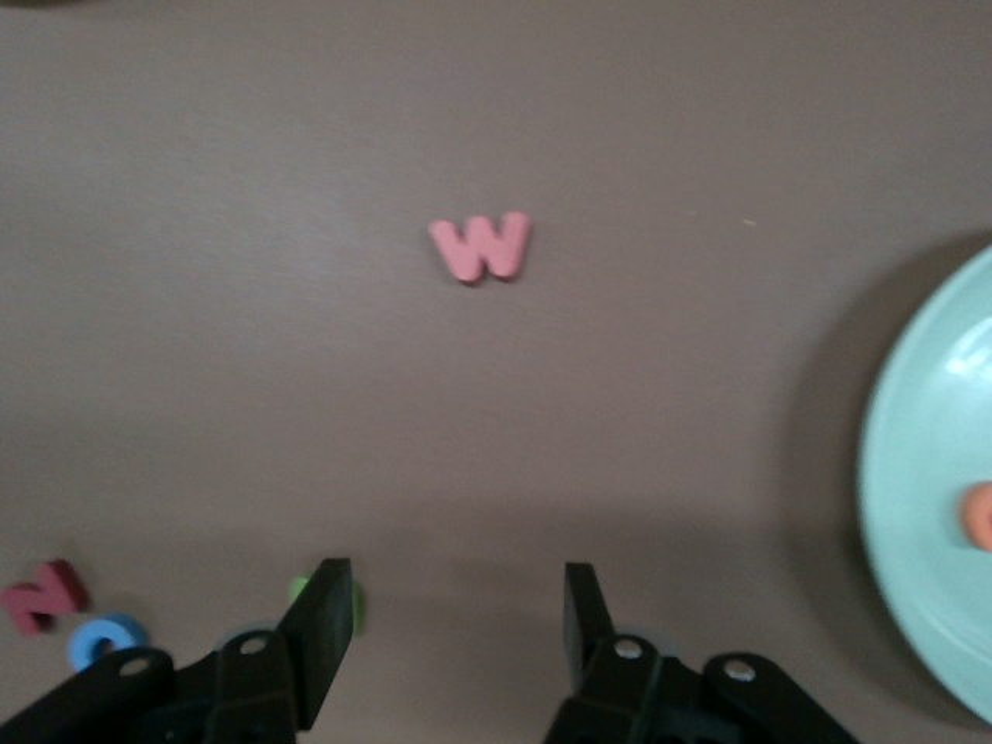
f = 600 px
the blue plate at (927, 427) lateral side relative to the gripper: right
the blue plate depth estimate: 222 millimetres
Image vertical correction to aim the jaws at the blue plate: up
